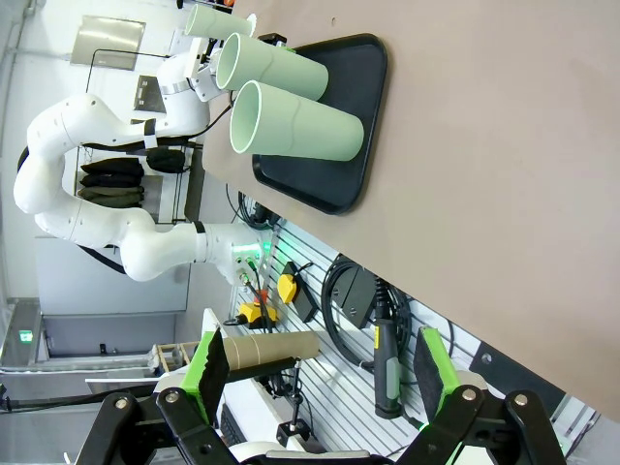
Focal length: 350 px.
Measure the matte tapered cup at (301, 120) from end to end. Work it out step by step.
Actual size ≈ 17.1 cm
Endpoints: (231, 115), (362, 126)
Size in pixels = √((362 - 231)² + (126 - 115)²) = 131 px
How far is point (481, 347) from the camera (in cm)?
44.1
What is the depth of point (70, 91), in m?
3.138
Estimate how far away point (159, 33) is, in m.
3.364
